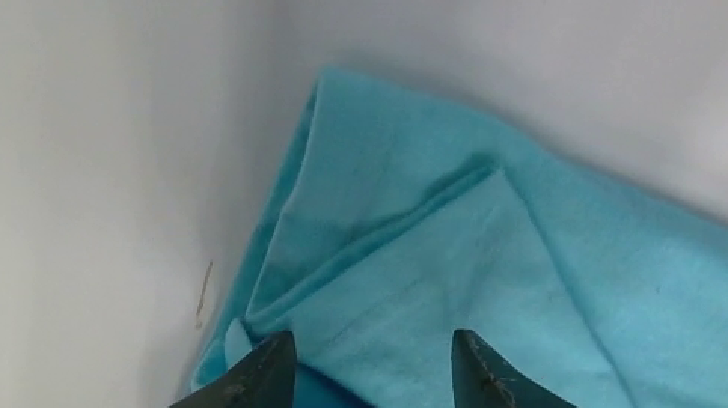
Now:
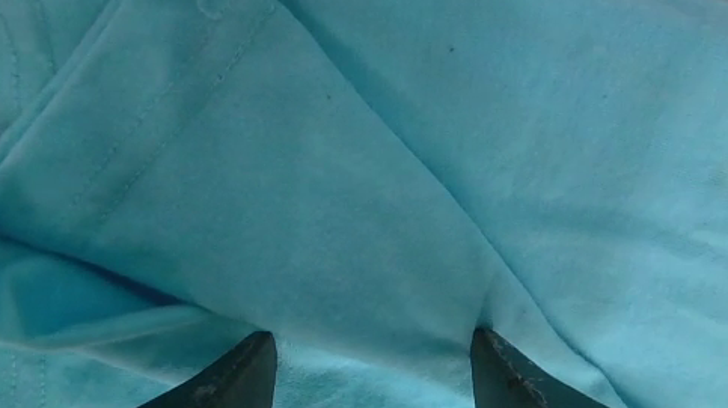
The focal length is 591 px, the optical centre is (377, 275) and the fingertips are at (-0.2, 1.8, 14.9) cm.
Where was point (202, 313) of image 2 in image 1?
out of view
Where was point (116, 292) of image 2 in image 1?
[341, 406]
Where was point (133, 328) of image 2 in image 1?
out of view
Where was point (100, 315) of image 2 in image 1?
out of view
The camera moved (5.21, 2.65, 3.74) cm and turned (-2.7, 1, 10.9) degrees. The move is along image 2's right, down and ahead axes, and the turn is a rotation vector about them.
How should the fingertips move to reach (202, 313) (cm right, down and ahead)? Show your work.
In image 1: out of view, so can't triangulate
Estimated depth ~ 14.0 cm
Right of the camera = (x - centre x) * depth / focal length = (202 - 377) * 14.0 / 591 = -4.1 cm
Down from the camera = (y - centre y) * depth / focal length = (313 - 275) * 14.0 / 591 = 0.9 cm
Offset = (right, down, depth) - fingertips = (-4.1, 0.9, 14.0) - (-0.2, 1.8, 14.9) = (-3.9, -0.9, -0.9) cm
Between the fingers? maybe
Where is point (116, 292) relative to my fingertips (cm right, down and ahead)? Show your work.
In image 1: (341, 406)
Lens distortion: small
Corrected for the turn = (341, 406) rotated by (2.7, -1, -10.9) degrees = (354, 383)
Parallax in x = 354 - 116 = 238 px
Pixels from centre = 354 - 377 = -23 px
Depth = (focal length * move right - pixels from centre * move ahead) / parallax = (591 * 5.21 - (-23) * 3.74) / 238 = (3079.11 - (-86.02)) / 238 = 3165.13 / 238 = 13.3 cm
Right of the camera = (x - centre x) * depth / focal length = (116 - 377) * 13.3 / 591 = -5.9 cm
Down from the camera = (y - centre y) * depth / focal length = (292 - 275) * 13.3 / 591 = 0.4 cm
Offset = (right, down, depth) - fingertips = (-5.9, 0.4, 13.3) - (-0.2, 1.8, 14.9) = (-5.7, -1.4, -1.6) cm
Between the fingers? no
